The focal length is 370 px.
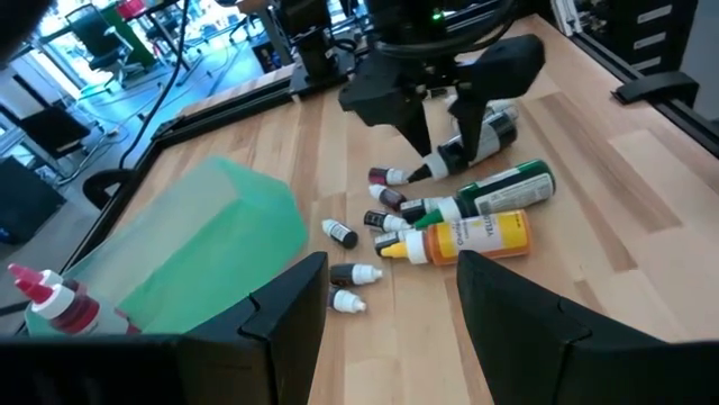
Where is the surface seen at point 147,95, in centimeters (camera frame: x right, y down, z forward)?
(-239.6, -123.7, 403.6)

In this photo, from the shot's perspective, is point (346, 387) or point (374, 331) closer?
point (346, 387)

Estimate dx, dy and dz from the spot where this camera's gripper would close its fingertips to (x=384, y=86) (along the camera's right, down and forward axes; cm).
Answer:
(0.7, -10.6, 15.6)

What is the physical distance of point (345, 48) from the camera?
642 millimetres

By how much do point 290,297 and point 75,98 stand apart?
5018mm

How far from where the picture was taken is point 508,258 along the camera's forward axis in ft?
0.958

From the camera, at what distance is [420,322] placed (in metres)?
0.281

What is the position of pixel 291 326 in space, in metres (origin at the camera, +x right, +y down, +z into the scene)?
(-0.014, 0.023, 0.070)

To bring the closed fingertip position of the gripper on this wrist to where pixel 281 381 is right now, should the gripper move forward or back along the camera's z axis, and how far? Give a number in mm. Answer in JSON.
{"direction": "back", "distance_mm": 44}

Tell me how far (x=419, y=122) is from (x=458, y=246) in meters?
0.145

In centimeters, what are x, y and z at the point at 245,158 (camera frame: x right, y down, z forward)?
(-18.4, -7.5, 57.4)

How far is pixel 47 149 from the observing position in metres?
3.180

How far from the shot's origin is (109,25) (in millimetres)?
4019

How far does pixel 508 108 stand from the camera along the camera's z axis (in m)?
0.419

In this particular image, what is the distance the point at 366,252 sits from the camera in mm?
350

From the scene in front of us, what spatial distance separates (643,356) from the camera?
0.044 m

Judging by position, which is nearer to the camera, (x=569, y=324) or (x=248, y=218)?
(x=569, y=324)

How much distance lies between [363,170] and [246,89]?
17.97 inches

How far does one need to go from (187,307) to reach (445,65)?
348 millimetres

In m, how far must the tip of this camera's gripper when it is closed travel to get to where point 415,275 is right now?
0.211

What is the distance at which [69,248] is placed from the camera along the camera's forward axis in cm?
235.0

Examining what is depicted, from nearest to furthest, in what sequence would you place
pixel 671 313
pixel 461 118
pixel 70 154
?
pixel 671 313
pixel 461 118
pixel 70 154

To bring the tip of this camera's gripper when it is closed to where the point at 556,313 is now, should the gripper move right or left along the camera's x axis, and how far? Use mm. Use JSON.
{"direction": "right", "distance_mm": 26}

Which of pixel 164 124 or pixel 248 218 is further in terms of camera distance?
pixel 164 124

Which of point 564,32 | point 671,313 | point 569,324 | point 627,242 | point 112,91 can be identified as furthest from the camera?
point 112,91

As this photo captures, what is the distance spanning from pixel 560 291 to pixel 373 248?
161 millimetres

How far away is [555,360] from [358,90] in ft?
0.827
